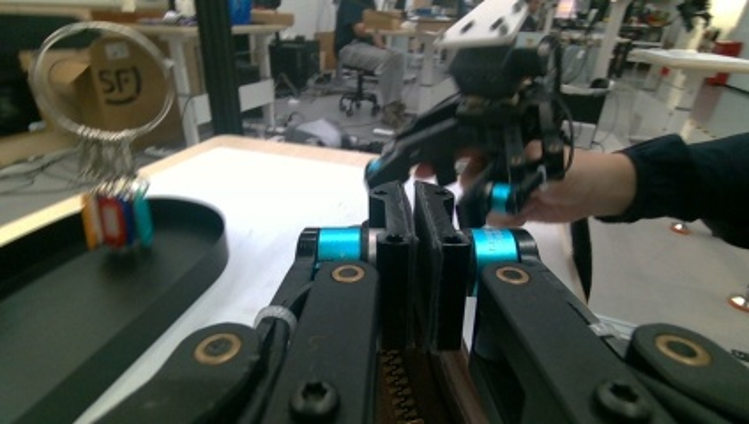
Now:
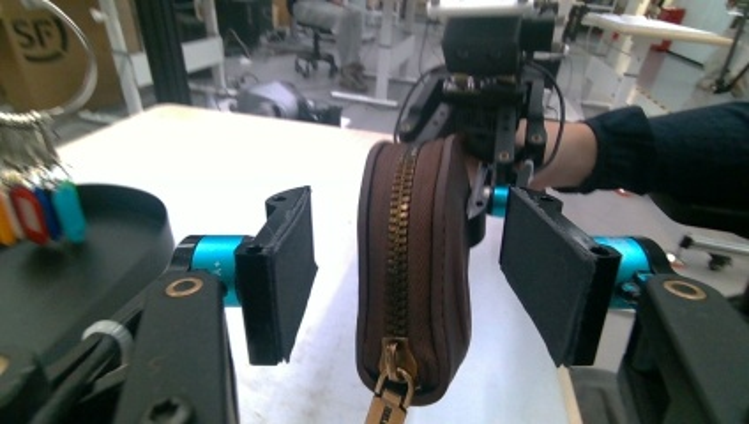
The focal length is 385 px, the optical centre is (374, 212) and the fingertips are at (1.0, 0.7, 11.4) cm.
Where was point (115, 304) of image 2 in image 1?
[177, 298]
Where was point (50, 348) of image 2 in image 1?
[117, 334]
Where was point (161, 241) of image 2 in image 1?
[218, 245]
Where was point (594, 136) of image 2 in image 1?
[633, 166]
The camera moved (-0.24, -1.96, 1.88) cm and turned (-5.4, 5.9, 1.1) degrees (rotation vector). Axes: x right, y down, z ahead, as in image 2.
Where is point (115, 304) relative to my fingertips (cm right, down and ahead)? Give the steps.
In image 1: (177, 298)
Lens distortion: small
Without the rotation = (177, 298) rotated by (5.4, -5.9, -1.1) degrees = (130, 269)
Parallax in y = 269 - 304 = -35 px
Pixels from centre = 269 - 212 = 57 px
Depth = (focal length * move down - pixels from centre * move ahead) / parallax = (385 * (-1.96) - 57 * 1.88) / (-35) = (-754.6 - 107.16) / (-35) = -861.76 / (-35) = 24.6 cm
Right of the camera: about -16.8 cm
Down from the camera: about 6.0 cm
From the fingertips = (right, down, depth) - fingertips = (-16.8, 6.0, 24.6) - (1.0, 0.7, 11.4) = (-17.8, 5.3, 13.2) cm
If I closed now, would that point be between the fingertips? no
